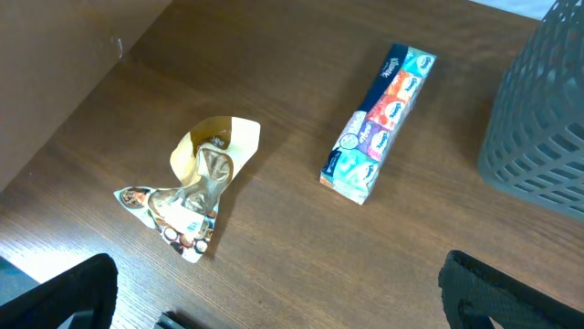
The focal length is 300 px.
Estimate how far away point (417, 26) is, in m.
0.566
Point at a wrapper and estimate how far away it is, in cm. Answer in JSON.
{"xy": [177, 210], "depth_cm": 40.6}
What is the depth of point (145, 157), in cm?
48.9
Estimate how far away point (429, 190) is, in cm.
44.5
